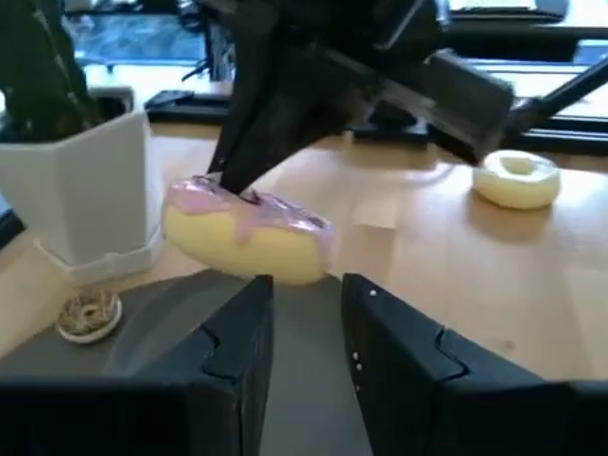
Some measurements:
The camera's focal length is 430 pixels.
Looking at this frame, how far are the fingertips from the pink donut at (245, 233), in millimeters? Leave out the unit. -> 65
